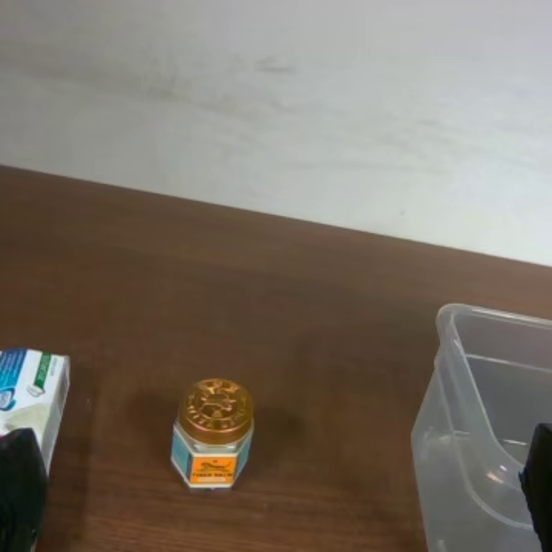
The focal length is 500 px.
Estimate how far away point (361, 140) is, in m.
0.58
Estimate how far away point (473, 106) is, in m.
0.56
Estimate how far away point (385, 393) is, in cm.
37.3
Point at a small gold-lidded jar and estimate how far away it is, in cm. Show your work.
Location: (215, 420)
Edge pixels: (208, 486), (217, 379)
Span in pixels = √((217 − 208)² + (486 − 379)²) = 107 px
Real span ≈ 5.8 cm
Distance = focal length × real span / span in pixels = 500 × 5.8 / 107 = 27.1 cm
